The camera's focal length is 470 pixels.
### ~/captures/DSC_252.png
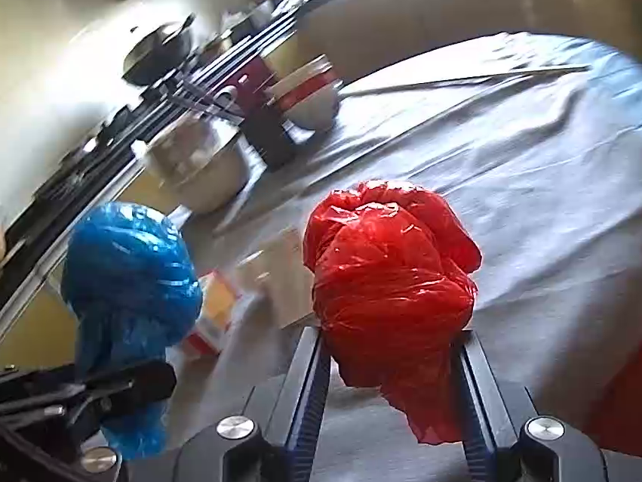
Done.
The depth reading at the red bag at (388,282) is 12 centimetres.
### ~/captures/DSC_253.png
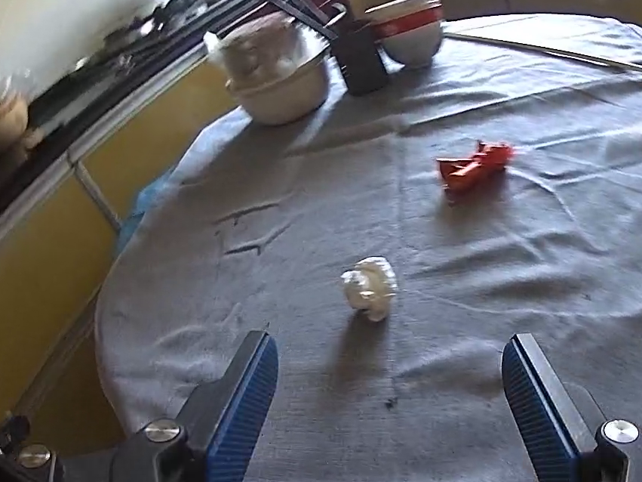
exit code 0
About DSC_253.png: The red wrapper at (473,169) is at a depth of 44 centimetres.
